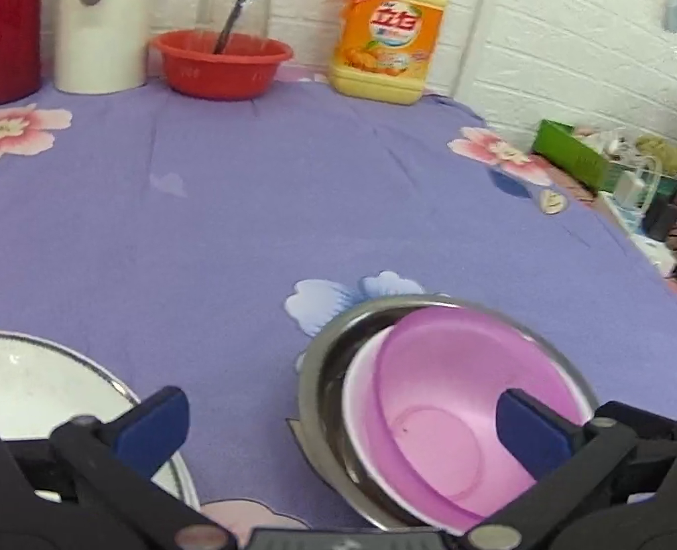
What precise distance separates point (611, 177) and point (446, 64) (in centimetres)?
36.3

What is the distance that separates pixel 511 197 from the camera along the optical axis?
1.659 ft

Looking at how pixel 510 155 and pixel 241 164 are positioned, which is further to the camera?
pixel 510 155

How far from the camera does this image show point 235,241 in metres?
0.344

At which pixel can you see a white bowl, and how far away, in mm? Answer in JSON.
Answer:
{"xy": [357, 417], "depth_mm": 176}

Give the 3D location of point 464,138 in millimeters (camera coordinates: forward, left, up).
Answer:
(646, -170, 185)

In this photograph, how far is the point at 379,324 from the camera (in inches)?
9.43

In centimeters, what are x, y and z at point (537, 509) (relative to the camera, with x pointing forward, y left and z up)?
(6.5, -3.0, -3.5)

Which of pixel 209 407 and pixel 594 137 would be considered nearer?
pixel 209 407

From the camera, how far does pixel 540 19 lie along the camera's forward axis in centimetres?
79.4

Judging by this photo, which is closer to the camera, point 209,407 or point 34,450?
point 34,450

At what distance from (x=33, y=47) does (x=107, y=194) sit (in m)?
0.332

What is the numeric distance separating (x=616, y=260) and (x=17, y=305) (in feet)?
1.653

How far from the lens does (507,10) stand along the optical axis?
0.768m

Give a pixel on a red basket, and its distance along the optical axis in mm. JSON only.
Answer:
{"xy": [222, 61], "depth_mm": 521}

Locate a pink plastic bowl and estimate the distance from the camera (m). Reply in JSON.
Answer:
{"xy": [443, 403], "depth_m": 0.234}

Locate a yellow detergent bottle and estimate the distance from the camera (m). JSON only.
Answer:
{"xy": [393, 28], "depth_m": 0.635}

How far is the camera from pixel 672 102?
1001mm

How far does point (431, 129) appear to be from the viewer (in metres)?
0.635

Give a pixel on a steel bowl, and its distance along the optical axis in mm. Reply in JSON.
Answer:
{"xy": [329, 363], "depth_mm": 209}

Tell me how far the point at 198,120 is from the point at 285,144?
0.105 metres

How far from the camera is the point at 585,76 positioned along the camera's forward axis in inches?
35.31
